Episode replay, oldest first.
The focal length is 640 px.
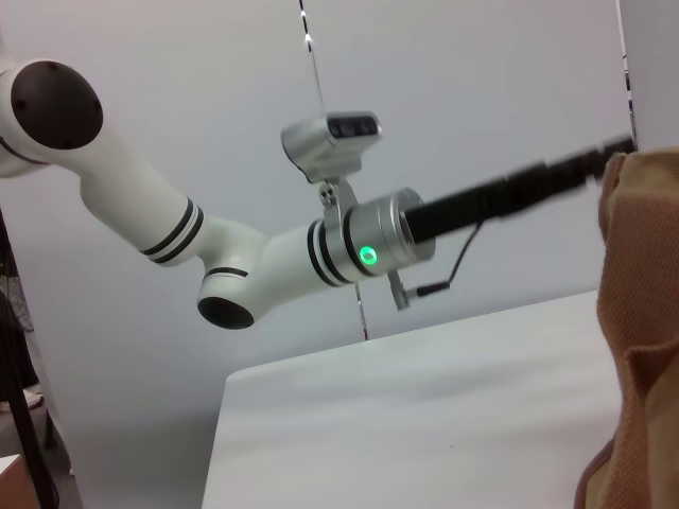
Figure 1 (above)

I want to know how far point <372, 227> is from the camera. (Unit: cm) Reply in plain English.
In this image, the depth of point <372, 227> is roughly 51.1 centimetres.

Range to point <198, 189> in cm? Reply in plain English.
The depth of point <198, 189> is 82.1 centimetres.

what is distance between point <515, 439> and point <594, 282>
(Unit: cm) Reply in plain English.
Measured point to point, point <515, 439> and point <594, 282> are 46.4 centimetres apart.

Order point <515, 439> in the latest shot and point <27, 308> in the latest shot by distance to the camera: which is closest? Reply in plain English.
Checking point <515, 439> in the latest shot against point <27, 308> in the latest shot, the one with less depth is point <515, 439> in the latest shot.

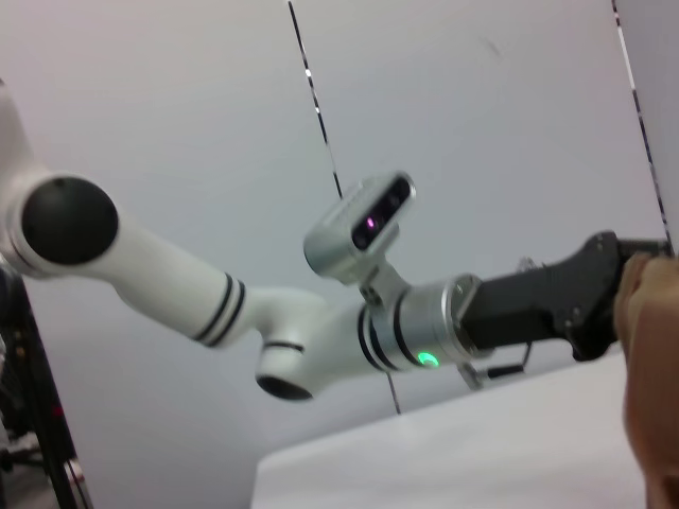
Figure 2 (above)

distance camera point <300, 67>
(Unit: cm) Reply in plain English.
Looking through the camera, point <300, 67> is about 82.4 centimetres away.

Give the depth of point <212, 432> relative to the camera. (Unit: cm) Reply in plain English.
Seen from the camera, point <212, 432> lies at a depth of 81.8 centimetres.

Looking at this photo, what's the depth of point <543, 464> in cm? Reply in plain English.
From where the picture was taken, point <543, 464> is about 58.9 centimetres away.

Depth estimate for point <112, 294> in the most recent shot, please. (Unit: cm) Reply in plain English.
The estimated depth of point <112, 294> in the most recent shot from the camera is 80.2 centimetres.

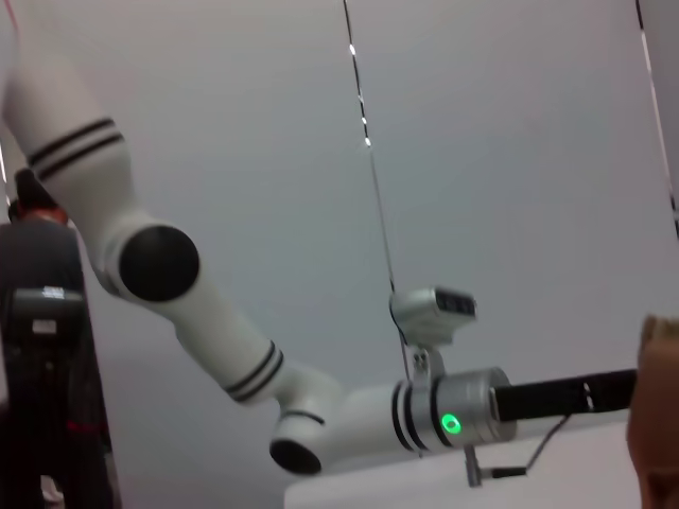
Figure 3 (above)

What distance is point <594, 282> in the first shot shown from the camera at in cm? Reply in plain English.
Measured from the camera, point <594, 282> in the first shot shown is 89.5 centimetres away.

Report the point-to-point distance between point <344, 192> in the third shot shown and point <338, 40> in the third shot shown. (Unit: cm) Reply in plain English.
The distance from point <344, 192> in the third shot shown to point <338, 40> in the third shot shown is 21.1 centimetres.

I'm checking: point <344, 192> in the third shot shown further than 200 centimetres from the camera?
no

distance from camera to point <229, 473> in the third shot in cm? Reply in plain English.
Along the camera's viewing axis, point <229, 473> in the third shot is 85.2 centimetres out.

